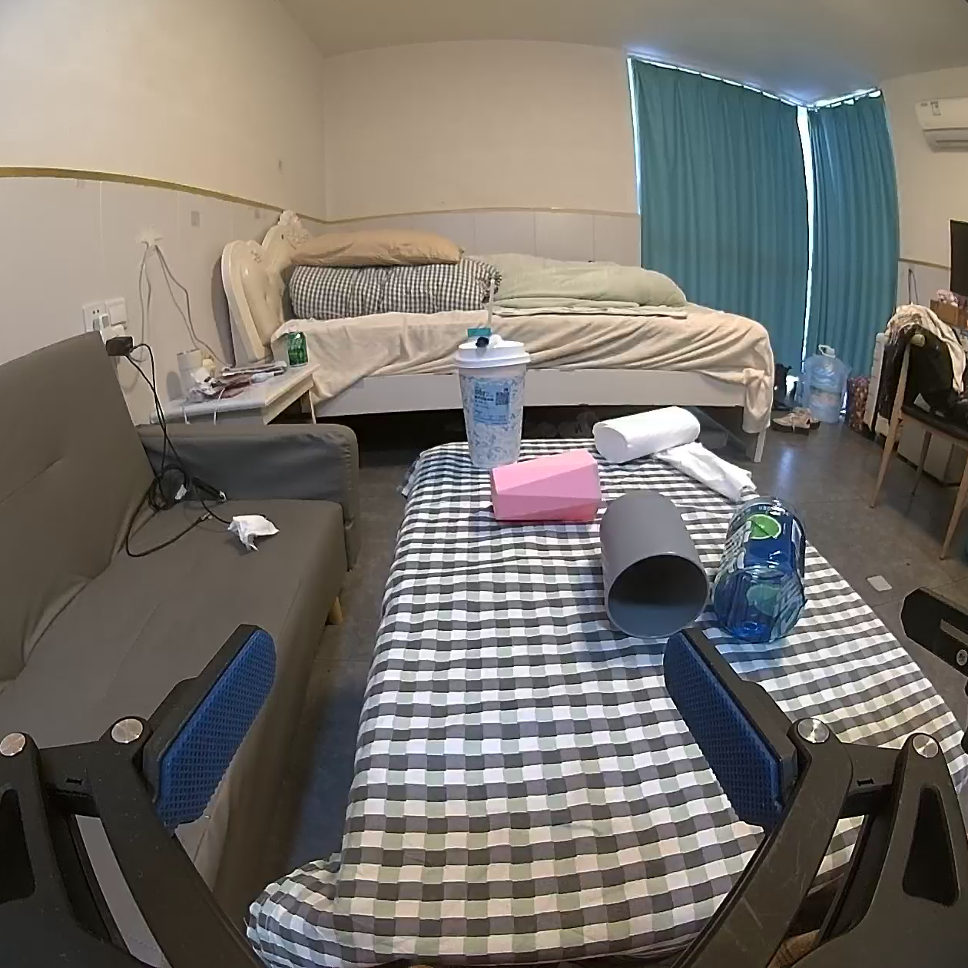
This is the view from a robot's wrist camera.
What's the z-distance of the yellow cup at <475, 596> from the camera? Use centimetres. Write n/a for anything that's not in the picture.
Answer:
n/a
Where in the image do you see the checked tablecloth, and how far from the camera (in centimetres)? Write n/a for anything that's not in the picture.
Answer:
<525, 738>, 23.4 cm
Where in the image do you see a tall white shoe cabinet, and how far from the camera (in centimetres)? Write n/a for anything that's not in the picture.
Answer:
n/a
